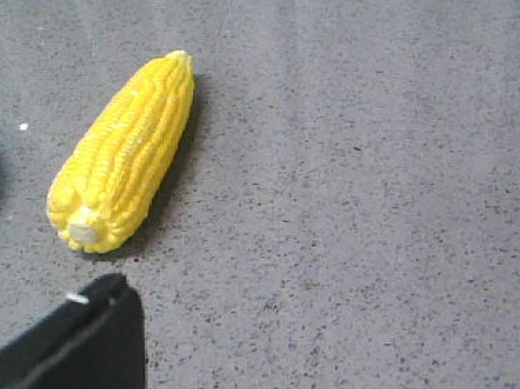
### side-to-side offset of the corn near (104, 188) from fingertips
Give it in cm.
13.2 cm left.

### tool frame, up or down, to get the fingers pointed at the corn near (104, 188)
Down.

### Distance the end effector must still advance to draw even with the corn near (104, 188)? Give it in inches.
Approx. 8.7 in.

